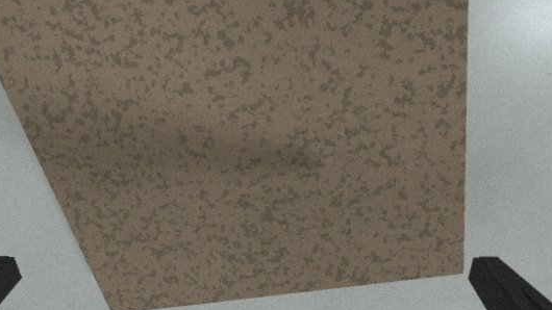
Counting only the direction the gripper points, the box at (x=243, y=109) is ahead of the jaw tips by 2 inches.
For a straight-on approach to the spot at (x=382, y=40), shift the end effector 2 inches right and 2 inches up.
Taken left-right from the claw, the spot at (x=477, y=251) is located 4 inches right.
The forward distance from the fingertips along the gripper's axis to the spot at (x=477, y=251) is 3 inches.
Depth-wise, along the approach, the spot at (x=382, y=40) lies in front of the fingers by 2 inches.
